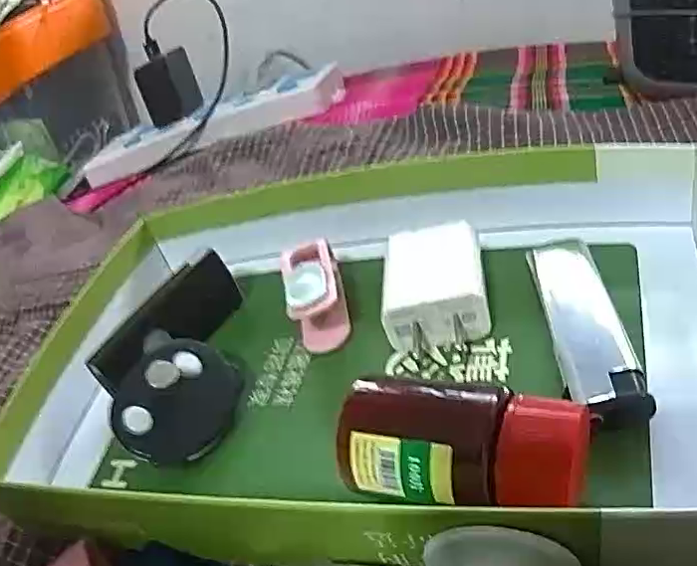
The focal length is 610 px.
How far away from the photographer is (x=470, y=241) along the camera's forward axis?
0.20m

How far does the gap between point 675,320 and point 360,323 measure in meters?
0.11

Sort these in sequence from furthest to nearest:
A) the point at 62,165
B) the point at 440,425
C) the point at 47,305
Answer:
the point at 62,165
the point at 47,305
the point at 440,425

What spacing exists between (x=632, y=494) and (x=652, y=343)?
0.05m

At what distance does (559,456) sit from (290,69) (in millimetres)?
525

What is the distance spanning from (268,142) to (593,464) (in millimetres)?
304

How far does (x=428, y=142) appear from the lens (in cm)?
32.4

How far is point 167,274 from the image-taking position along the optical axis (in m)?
0.29

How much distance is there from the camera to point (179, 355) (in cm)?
20.5

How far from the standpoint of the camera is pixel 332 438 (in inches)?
6.99

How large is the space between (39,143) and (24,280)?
348mm

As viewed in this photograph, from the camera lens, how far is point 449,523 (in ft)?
0.36

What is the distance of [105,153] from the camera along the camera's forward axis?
0.57 meters

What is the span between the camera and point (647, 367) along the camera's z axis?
0.16 m

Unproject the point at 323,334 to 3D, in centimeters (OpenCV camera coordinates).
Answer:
(-0.9, 1.8, 21.5)

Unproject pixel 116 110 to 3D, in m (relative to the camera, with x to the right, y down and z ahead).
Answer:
(-0.313, -0.238, 0.752)

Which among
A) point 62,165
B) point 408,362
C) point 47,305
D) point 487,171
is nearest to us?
point 408,362

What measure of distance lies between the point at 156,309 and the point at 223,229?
5.9 centimetres

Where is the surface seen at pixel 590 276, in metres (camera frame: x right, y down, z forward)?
(0.075, -0.004, 0.183)

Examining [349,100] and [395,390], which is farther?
[349,100]

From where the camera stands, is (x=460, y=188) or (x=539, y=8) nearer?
(x=460, y=188)

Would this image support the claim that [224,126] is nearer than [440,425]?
No

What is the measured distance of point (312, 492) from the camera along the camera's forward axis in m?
0.16
